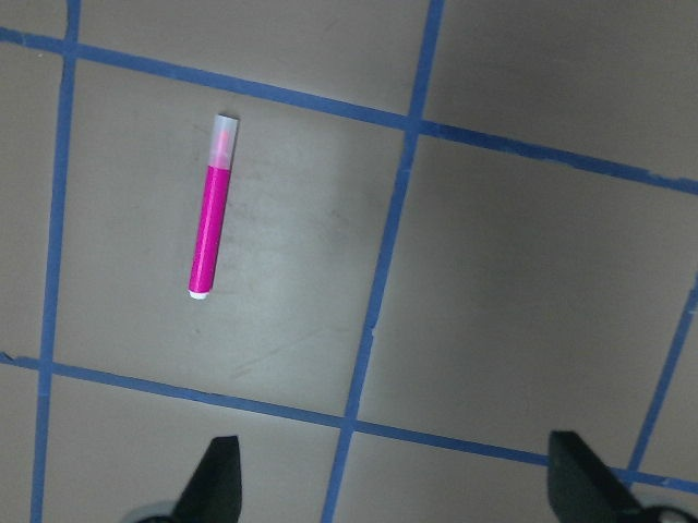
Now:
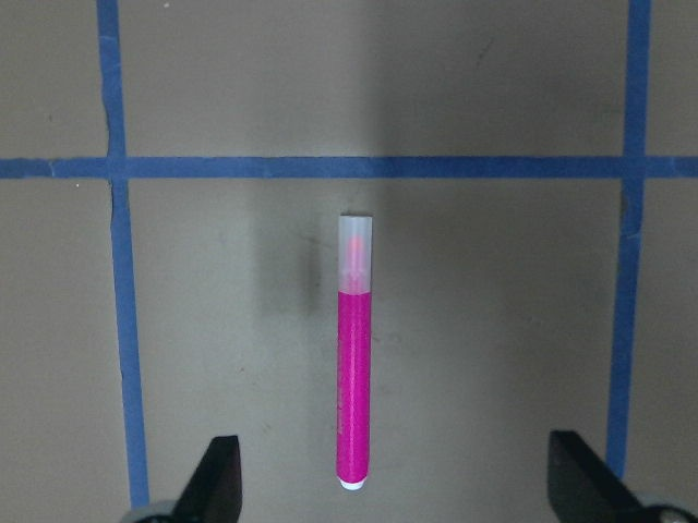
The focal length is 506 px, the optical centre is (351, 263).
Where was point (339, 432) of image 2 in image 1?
[194, 260]
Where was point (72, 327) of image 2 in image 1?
[21, 154]
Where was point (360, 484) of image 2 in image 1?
[203, 295]
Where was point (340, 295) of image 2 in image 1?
[209, 168]
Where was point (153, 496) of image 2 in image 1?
[61, 285]
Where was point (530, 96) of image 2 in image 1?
[355, 62]
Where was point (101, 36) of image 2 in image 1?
out of view
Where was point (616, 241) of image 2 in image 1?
[394, 171]
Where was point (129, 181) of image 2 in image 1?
[77, 60]
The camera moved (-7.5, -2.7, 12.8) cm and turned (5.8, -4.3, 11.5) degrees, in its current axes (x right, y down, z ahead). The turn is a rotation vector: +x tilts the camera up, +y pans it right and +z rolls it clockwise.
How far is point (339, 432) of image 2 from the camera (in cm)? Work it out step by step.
Same point in image 1: (194, 260)
Lens distortion: small
Without the rotation = (194, 260) rotated by (-5.8, 4.3, -11.5) degrees = (241, 338)
Disparity in x = 241 - 339 = -98 px
Pixels from centre = 241 - 351 = -110 px
Depth = (focal length * move right - pixels from centre * move ahead) / disparity = (506 * (-7.5) - (-110) * 12.8) / (-98) = (-3795 - (-1408)) / (-98) = -2387 / (-98) = 24.4 cm
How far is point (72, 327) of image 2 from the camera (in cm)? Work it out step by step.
Same point in image 1: (21, 154)
Lens distortion: small
Without the rotation = (21, 154) rotated by (-5.8, 4.3, -11.5) degrees = (66, 270)
Disparity in y = 270 - 327 = -57 px
Pixels from centre = 270 - 263 = 7 px
Depth = (focal length * move down - pixels from centre * move ahead) / disparity = (506 * (-2.7) - 7 * 12.8) / (-57) = (-1366.2 - 89.6) / (-57) = -1455.8 / (-57) = 25.5 cm
